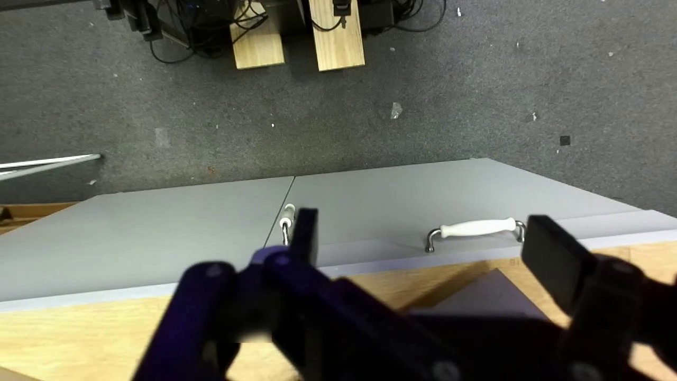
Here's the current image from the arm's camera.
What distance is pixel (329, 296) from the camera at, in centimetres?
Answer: The distance between the lens and pixel (329, 296) is 9.6 cm.
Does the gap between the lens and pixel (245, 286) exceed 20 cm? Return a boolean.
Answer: false
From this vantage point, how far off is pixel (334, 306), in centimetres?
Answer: The estimated depth of pixel (334, 306) from the camera is 9.2 cm.
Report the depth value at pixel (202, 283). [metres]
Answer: In camera coordinates, pixel (202, 283) has a depth of 0.105 m.
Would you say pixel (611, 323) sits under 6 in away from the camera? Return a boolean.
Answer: true
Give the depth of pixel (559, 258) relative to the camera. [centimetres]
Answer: The depth of pixel (559, 258) is 13.4 cm.
